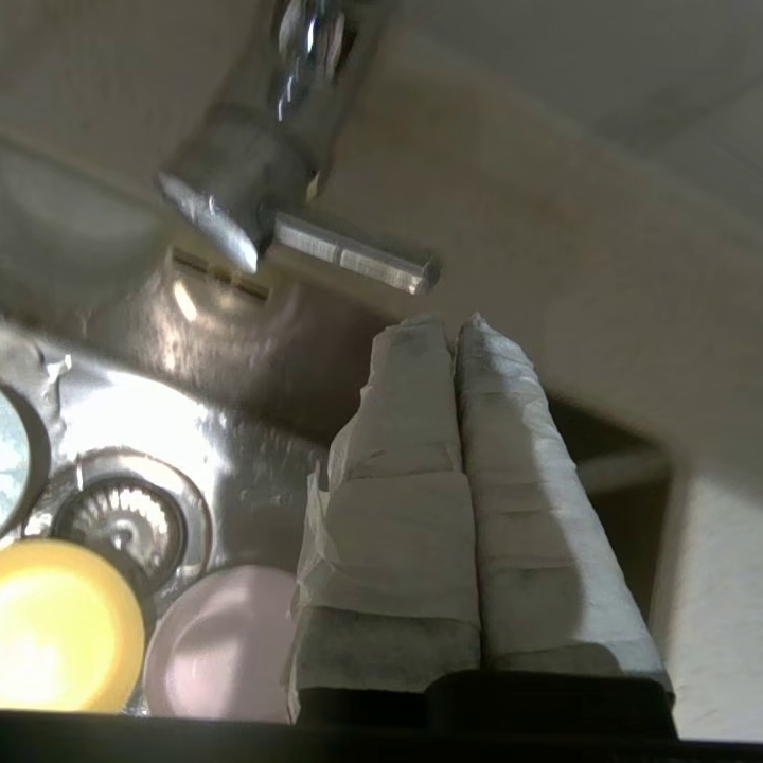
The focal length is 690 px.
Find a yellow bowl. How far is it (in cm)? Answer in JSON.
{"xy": [27, 637], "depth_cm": 39.4}
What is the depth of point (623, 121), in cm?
31.9
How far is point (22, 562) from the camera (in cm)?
39.7
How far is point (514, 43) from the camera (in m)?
0.300
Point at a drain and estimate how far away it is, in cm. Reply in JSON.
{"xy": [121, 504], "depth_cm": 46.4}
